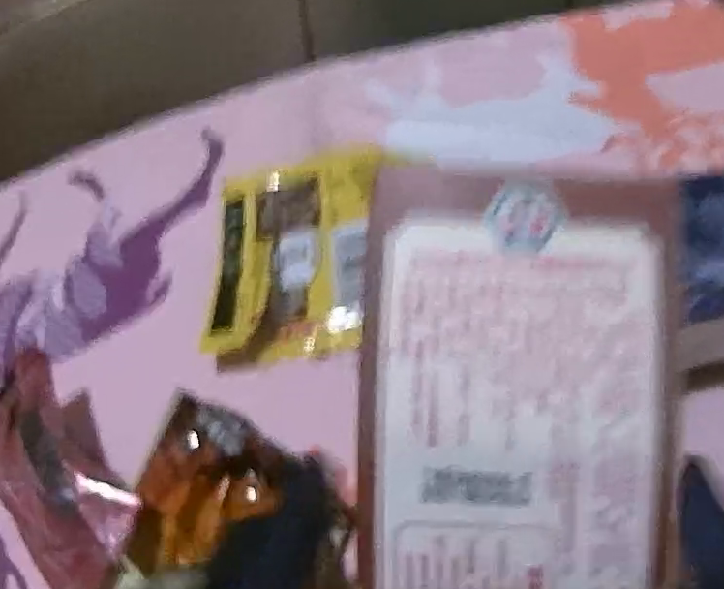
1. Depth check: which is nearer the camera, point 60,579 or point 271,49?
point 60,579
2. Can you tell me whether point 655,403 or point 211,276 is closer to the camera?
point 655,403
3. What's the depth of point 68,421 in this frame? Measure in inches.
7.3
